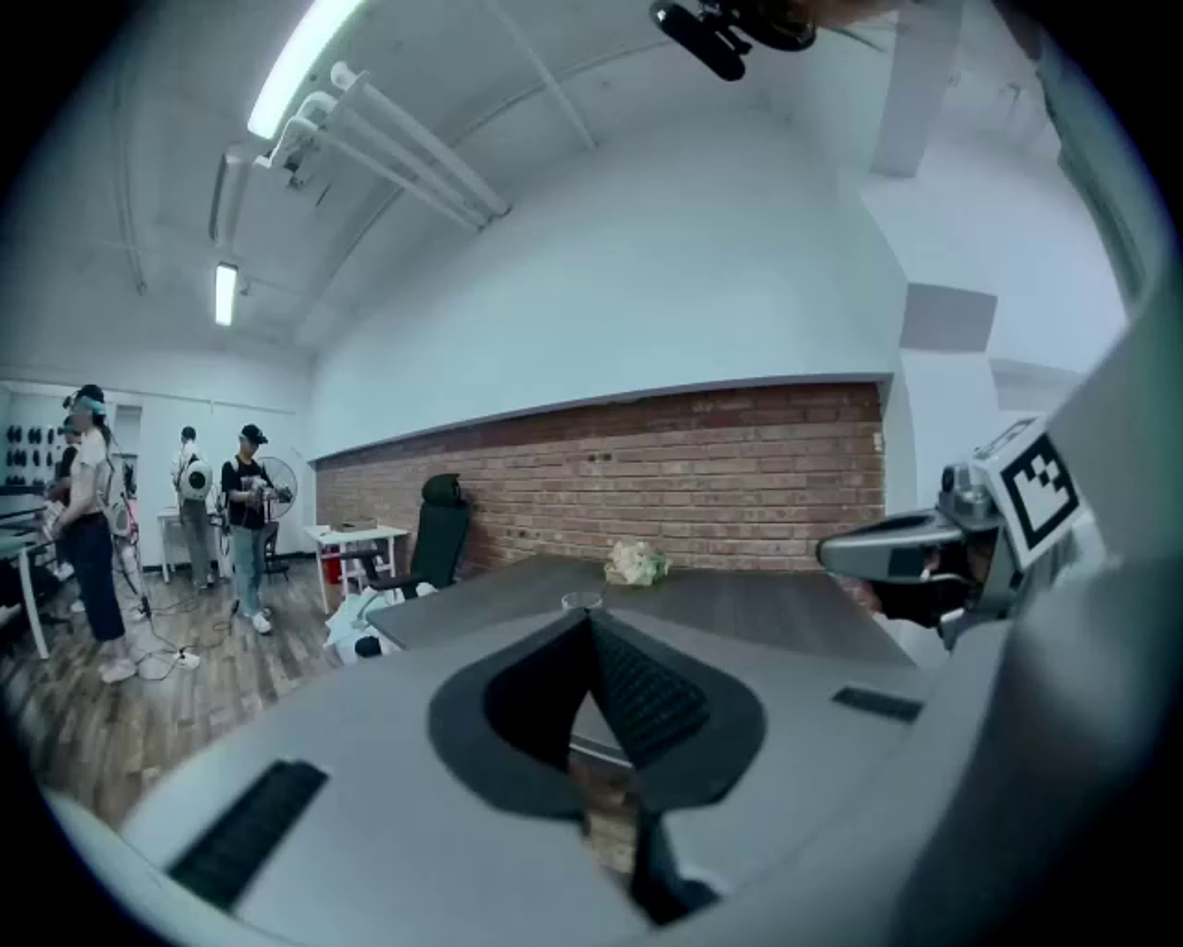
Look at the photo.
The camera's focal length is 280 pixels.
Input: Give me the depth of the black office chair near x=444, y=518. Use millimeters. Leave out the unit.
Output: 1361
